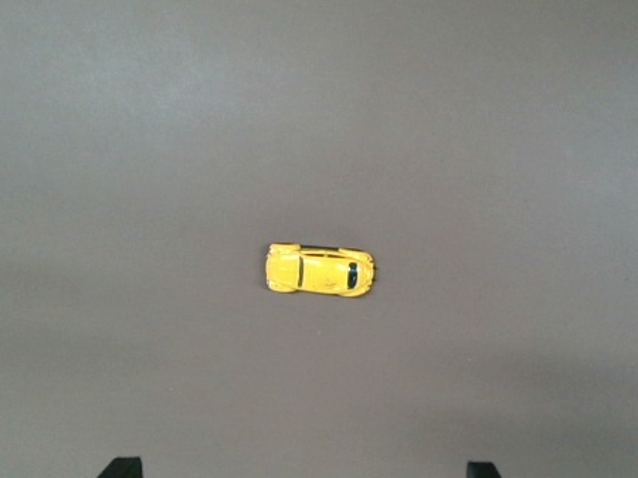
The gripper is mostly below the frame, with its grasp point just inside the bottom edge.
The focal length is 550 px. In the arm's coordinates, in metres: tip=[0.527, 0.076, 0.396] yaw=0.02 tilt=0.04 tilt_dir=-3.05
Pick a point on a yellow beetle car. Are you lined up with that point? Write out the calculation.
Yellow beetle car: at (339, 271)
Where the gripper would land: (347, 289)
Error right in the image ≈ -0.007 m
Error up in the image ≈ 0.017 m
Image right, in the arm's axes = (cos(yaw), sin(yaw)) = (cos(0.02), sin(0.02)) = (1.000, 0.020)
Image up, in the arm's axes = (-sin(yaw), cos(yaw)) = (-0.020, 1.000)
Move = error right · image right + error up · image up = -0.007 · (1.000, 0.020) + 0.017 · (-0.020, 1.000) = (-0.007, 0.017) m
New position = tip + move = (0.527, 0.076) + (-0.007, 0.017) = (0.520, 0.093) m
Distance to move = √((-0.007)² + 0.017²) = 0.018 m
Lined up (within 0.02 m)? 0.018 < 0.02, so yes
